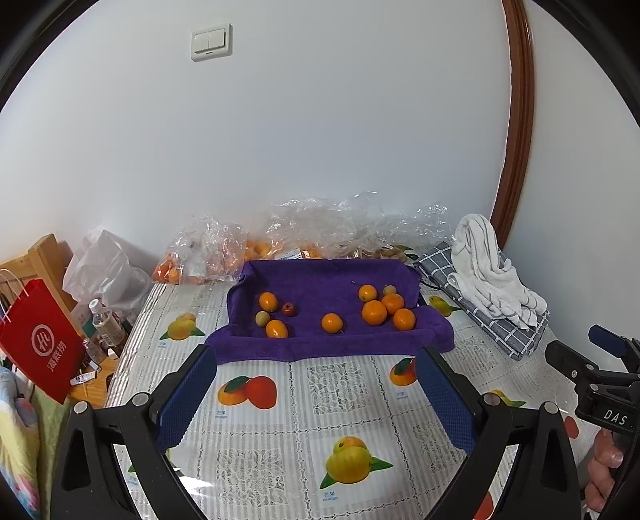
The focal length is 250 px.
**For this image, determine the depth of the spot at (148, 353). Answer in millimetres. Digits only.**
332

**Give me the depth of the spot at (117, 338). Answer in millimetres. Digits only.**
415

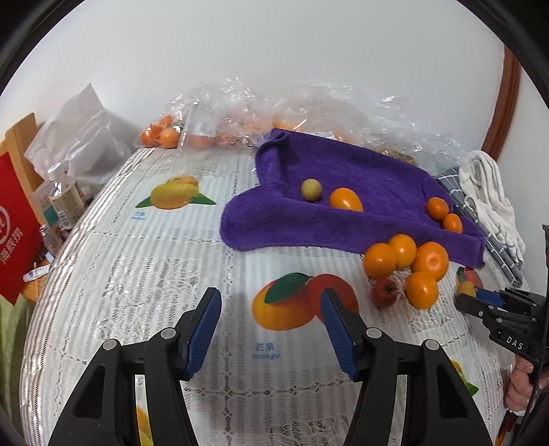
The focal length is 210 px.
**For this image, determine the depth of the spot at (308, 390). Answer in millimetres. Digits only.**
103

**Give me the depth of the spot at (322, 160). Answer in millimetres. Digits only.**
318

